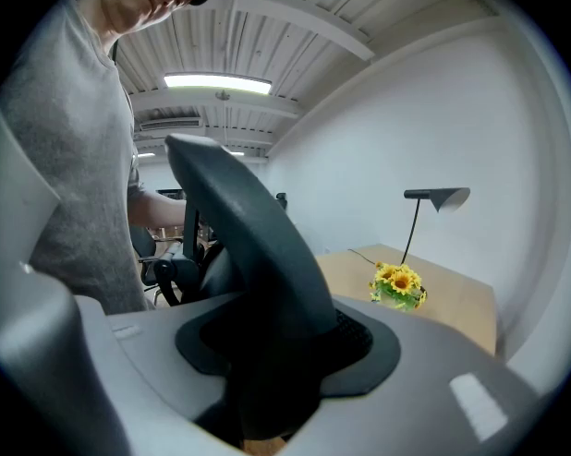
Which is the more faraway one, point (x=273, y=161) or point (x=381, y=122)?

Point (x=273, y=161) is further.

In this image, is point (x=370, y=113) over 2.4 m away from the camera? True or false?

False

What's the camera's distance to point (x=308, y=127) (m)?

I'd say 2.14 m.

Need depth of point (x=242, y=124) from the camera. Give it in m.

It's roughly 2.95 m from the lens.

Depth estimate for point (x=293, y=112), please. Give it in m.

Estimated at 2.09 m.

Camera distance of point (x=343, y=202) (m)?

1.62 m from the camera.

